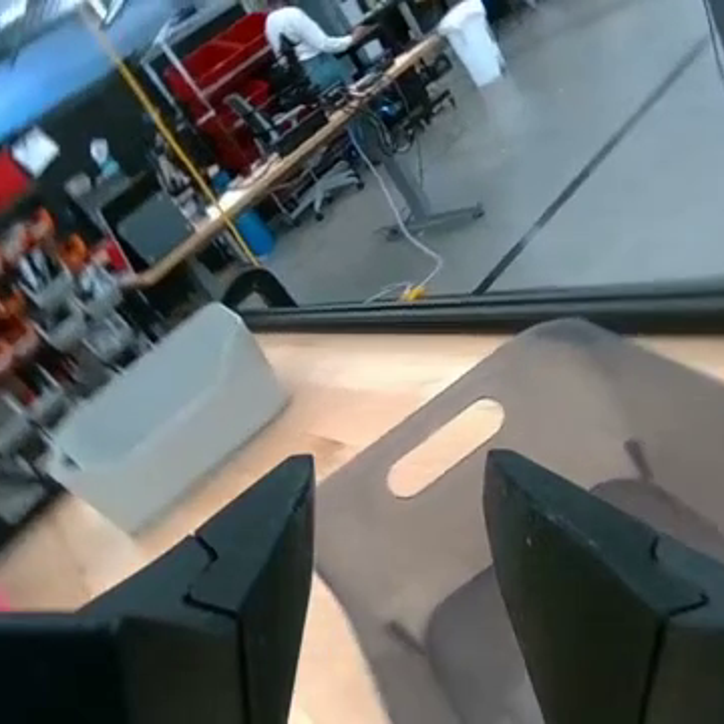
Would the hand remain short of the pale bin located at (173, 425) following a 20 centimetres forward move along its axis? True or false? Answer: true
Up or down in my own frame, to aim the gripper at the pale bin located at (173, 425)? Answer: down
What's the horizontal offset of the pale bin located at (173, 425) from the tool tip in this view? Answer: left by 13.7 centimetres
